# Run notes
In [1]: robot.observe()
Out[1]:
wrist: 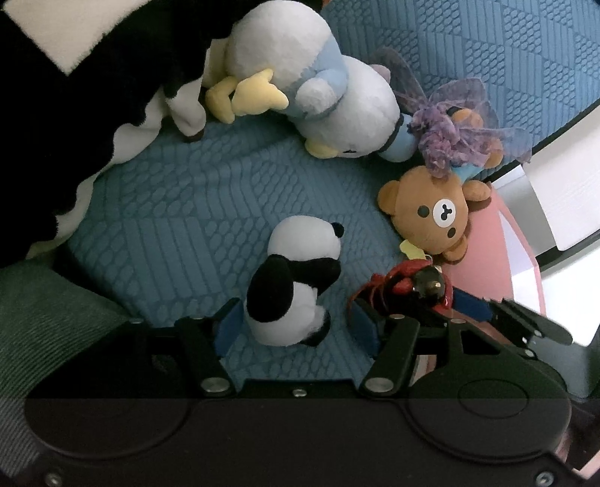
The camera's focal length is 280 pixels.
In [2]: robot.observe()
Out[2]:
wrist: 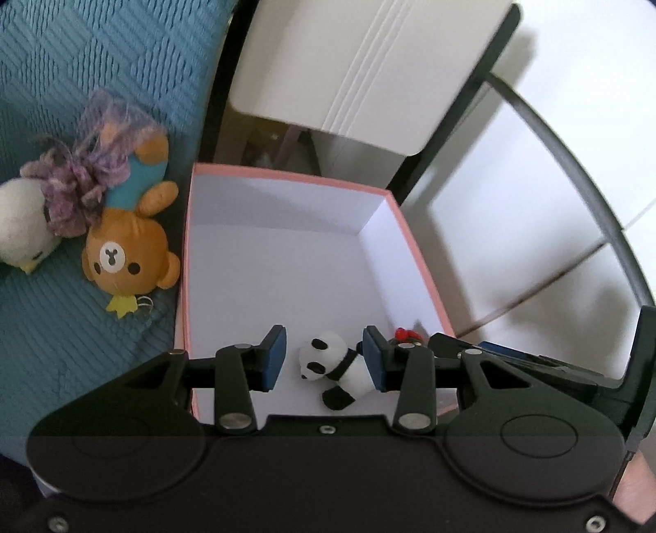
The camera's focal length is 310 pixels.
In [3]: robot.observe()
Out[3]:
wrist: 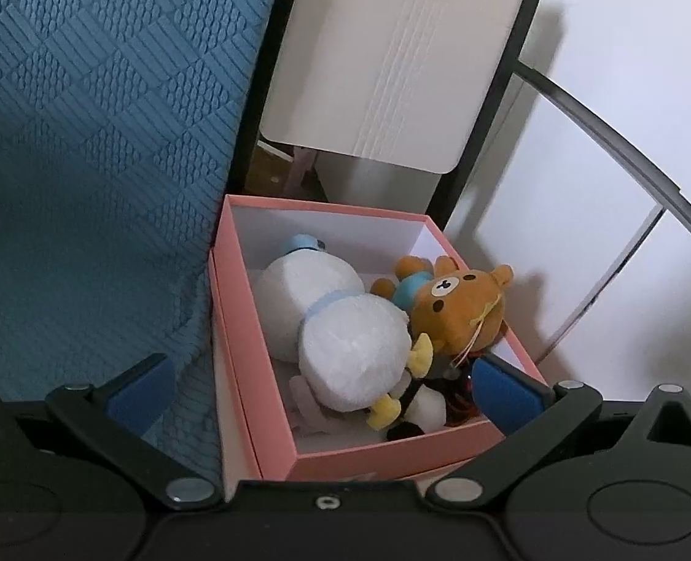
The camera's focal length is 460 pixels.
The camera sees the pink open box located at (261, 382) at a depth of 18 inches.
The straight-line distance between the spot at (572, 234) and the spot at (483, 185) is 9 inches.
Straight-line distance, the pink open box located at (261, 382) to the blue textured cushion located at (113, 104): 13 inches.
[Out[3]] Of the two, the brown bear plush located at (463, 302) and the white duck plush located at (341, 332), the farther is the brown bear plush.
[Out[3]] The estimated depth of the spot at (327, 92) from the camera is 20 inches.
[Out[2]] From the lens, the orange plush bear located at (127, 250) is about 11 inches away.
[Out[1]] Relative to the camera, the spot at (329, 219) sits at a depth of 12 inches.
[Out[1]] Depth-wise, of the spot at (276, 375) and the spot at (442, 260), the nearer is the spot at (276, 375).
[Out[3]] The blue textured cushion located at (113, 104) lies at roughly 17 inches from the camera.
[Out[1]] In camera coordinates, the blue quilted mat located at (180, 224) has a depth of 8 inches.
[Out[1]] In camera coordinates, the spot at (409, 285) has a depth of 8 inches.
